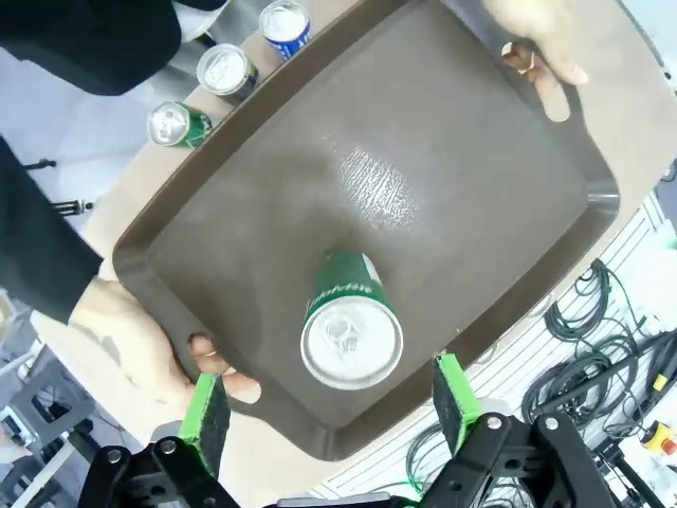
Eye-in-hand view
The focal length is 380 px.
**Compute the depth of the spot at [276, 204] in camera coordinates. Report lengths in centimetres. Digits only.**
31.9

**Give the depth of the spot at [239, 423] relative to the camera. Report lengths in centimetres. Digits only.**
59.1

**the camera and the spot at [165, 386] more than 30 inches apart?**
No.

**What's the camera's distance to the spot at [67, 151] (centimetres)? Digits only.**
133.3

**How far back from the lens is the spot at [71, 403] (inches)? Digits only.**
59.7

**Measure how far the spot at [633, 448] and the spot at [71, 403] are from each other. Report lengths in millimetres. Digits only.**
2290

